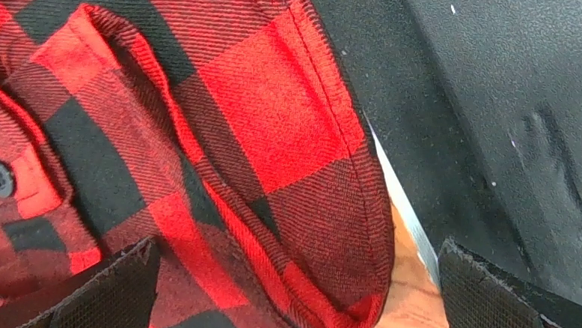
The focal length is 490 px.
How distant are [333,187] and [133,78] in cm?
6.2

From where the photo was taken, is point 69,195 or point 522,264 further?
point 69,195

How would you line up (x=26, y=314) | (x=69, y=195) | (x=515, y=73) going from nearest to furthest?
1. (x=26, y=314)
2. (x=515, y=73)
3. (x=69, y=195)

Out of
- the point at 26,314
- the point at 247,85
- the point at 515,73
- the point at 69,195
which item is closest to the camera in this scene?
the point at 26,314

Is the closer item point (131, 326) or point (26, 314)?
point (26, 314)

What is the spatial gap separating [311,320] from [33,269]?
0.344 feet

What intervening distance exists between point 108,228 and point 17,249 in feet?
0.145

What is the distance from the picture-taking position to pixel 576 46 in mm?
108

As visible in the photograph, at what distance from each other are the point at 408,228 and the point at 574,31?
0.208 feet

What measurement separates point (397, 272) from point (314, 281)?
0.025 metres

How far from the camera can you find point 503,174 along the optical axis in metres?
0.123

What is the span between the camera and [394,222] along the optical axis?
0.452 feet

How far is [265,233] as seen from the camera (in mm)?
144

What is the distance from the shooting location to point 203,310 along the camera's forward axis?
159mm

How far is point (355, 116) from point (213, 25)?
44mm

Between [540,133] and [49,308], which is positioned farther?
[540,133]

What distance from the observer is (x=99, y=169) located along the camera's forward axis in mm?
150

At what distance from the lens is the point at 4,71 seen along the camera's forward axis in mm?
149

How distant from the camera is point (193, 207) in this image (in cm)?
14.3

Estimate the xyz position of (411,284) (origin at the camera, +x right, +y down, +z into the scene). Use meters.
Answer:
(0.036, 0.036, 0.142)

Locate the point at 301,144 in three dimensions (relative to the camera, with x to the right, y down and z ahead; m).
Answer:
(0.003, -0.005, 0.136)

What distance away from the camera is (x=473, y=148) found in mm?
124

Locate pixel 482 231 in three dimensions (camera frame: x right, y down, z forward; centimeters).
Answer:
(5.3, 1.8, 13.1)
